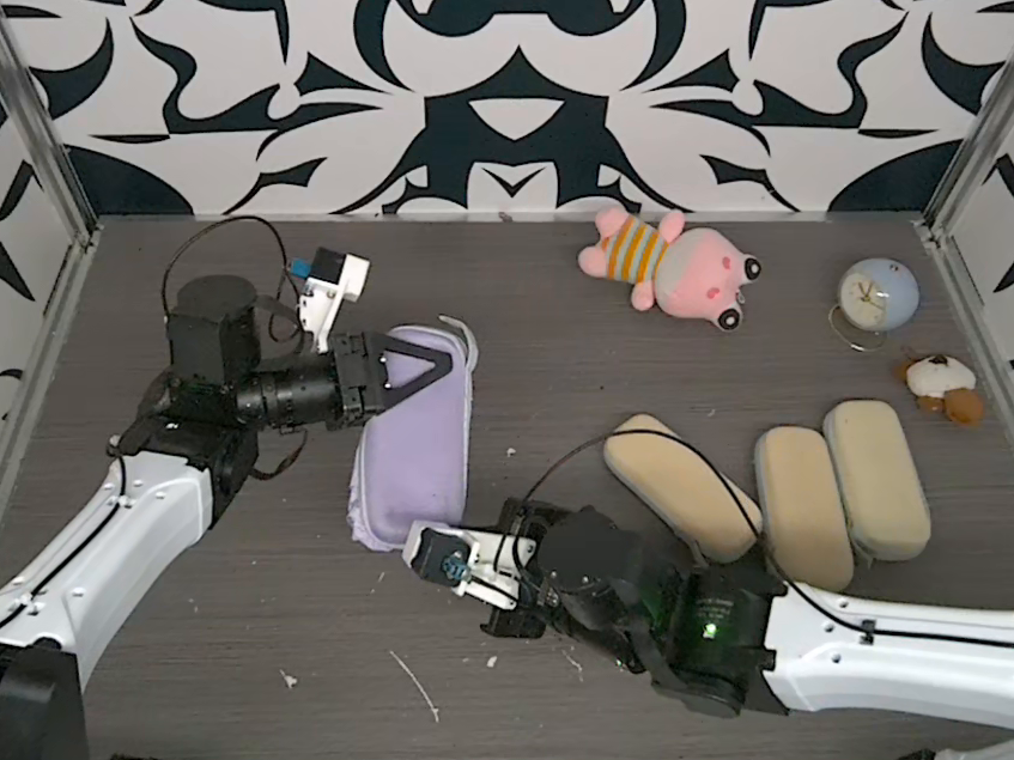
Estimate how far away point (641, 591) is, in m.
0.55
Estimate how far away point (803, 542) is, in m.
0.91
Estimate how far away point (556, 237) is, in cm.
125.6
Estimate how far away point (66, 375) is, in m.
1.09
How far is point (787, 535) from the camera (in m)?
0.91
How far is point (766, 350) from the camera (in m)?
1.11
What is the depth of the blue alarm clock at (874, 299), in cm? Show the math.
Real size ≈ 10.9 cm
Edge pixels: (840, 333), (908, 265)
Size in pixels = √((908 - 840)² + (333 - 265)²) = 96 px
Focal length ≈ 910 px
Depth = focal length · real size / size in pixels = 910 · 10.9 / 96 = 103.3 cm
